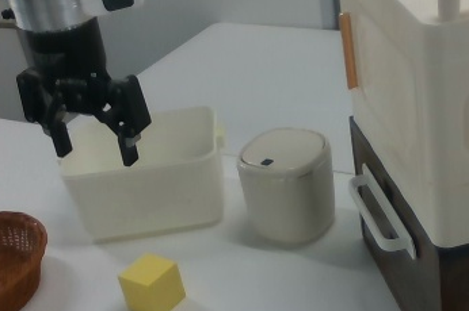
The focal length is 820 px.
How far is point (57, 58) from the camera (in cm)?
83.8
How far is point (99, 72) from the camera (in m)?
0.867
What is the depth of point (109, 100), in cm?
90.7
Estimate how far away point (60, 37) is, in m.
0.833
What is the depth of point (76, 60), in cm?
84.3
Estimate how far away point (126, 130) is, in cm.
89.6
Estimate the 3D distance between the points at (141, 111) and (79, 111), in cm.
7.1
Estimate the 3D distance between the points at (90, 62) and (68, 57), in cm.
2.4
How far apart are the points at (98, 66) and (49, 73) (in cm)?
5.0
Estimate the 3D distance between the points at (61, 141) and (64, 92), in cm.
8.0
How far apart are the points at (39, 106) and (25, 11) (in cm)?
15.9
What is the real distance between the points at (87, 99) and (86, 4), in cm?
10.6
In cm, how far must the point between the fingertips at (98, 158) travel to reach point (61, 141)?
4.7
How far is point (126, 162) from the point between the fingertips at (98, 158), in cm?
4.8
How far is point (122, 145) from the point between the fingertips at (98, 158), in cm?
5.7
